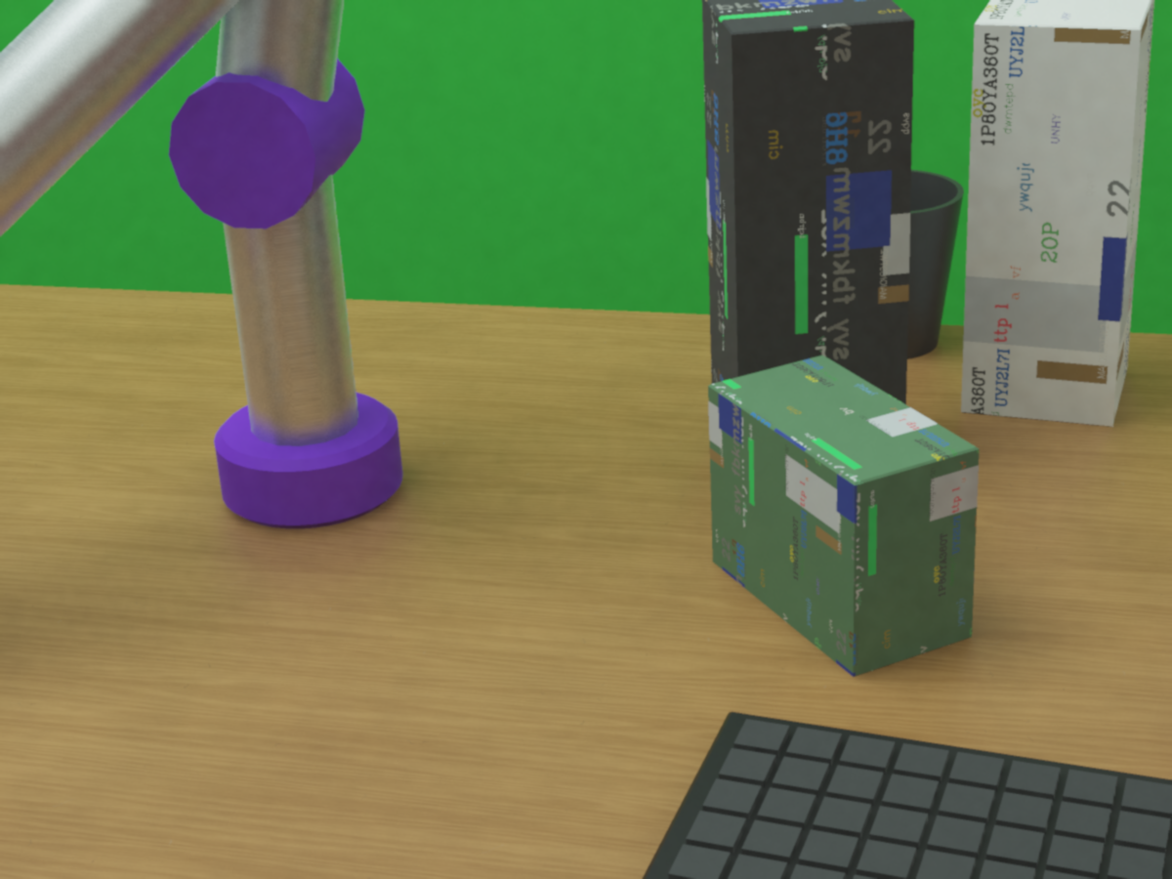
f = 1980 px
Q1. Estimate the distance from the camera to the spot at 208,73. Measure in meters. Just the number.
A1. 1.447

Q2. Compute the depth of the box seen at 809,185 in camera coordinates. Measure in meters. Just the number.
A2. 0.841

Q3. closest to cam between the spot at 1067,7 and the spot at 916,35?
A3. spot at 1067,7

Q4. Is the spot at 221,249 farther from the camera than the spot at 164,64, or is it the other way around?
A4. spot at 221,249

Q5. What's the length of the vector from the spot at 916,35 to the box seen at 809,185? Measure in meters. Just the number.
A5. 0.515

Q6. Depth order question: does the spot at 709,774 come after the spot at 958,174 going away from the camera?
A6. No

